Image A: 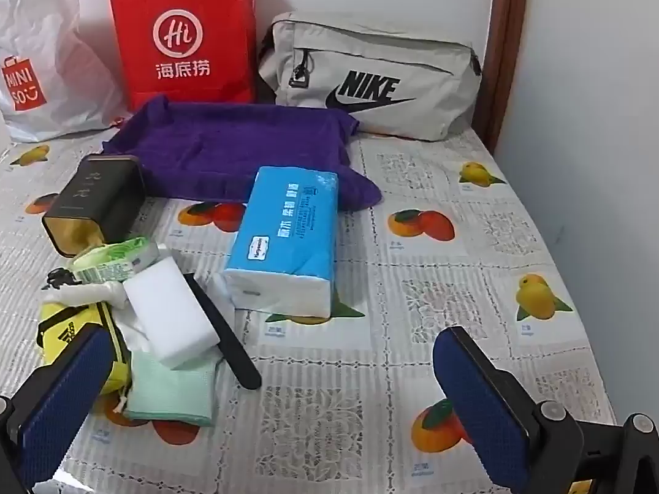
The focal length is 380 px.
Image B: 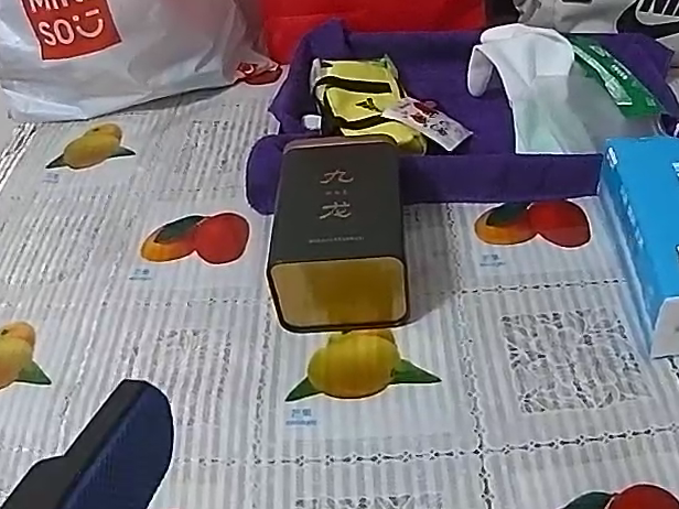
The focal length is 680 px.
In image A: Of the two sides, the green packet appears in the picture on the left.
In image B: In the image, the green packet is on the right.
